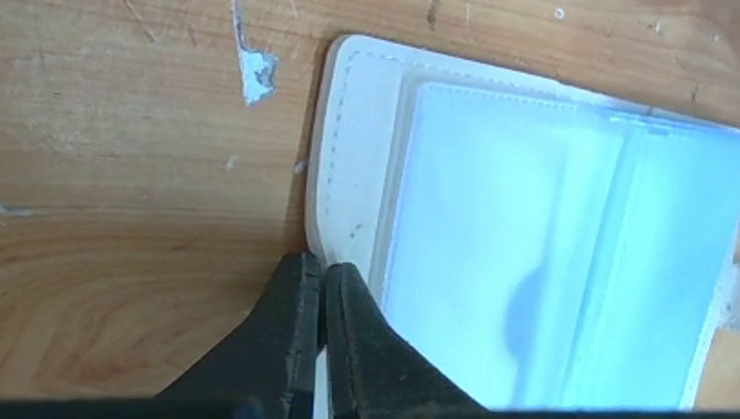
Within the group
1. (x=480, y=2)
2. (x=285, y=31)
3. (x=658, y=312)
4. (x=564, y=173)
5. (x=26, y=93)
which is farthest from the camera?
(x=658, y=312)

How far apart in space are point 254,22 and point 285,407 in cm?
7.7

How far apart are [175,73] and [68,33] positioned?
0.061ft

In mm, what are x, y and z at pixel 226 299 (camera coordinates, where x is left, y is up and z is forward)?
(26, -16, 144)

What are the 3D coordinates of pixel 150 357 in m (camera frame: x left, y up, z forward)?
(0.039, -0.026, 0.137)

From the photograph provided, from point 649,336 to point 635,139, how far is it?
5.8cm

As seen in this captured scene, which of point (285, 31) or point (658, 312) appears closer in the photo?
point (285, 31)

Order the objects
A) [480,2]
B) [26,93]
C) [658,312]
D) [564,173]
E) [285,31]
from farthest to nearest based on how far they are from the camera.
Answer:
[658,312] > [564,173] > [480,2] > [285,31] > [26,93]

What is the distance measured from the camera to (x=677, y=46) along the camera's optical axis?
8.42 inches

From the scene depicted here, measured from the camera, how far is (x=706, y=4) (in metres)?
0.218

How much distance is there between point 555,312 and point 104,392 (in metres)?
0.111

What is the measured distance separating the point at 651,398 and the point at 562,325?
0.051 metres

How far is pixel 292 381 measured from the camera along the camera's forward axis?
0.290ft

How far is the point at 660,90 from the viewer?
214 millimetres

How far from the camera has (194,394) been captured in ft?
0.274

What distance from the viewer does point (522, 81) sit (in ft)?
0.578

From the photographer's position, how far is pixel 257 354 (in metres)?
0.096

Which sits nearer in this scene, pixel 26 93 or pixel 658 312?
pixel 26 93

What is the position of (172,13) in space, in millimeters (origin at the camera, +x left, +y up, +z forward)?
(32, 32, 125)

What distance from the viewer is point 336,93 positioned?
0.146m

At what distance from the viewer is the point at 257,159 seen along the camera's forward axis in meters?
0.141

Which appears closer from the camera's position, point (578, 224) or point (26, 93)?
point (26, 93)

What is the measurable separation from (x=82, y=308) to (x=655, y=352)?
6.39 inches
